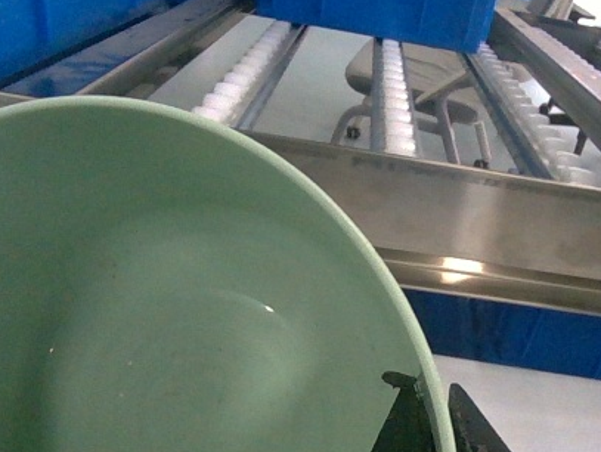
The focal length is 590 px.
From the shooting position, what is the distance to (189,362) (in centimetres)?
13.3

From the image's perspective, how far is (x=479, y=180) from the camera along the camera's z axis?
37.5 cm

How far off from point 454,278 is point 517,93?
1.246 ft

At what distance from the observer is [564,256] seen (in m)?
0.400

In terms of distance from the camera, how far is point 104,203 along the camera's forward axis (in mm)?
120

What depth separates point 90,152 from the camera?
0.323ft

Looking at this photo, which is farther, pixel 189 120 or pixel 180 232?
pixel 180 232

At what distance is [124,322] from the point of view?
137 mm

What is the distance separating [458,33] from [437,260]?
0.532 m

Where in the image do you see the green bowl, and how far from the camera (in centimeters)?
(145, 372), 13.6 centimeters

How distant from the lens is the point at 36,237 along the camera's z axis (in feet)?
0.408

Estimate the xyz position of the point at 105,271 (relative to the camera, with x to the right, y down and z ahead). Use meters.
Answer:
(-0.042, 0.010, 0.135)

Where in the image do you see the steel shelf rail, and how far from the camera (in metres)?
[558, 232], 0.390 metres

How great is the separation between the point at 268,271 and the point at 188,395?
0.113 ft

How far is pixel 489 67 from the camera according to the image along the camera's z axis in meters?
0.801

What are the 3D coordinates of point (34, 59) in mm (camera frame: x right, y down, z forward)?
(-210, -132, 512)

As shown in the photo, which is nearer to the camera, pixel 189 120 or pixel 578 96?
pixel 189 120

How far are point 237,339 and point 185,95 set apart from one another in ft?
1.636

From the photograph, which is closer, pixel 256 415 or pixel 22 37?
pixel 256 415
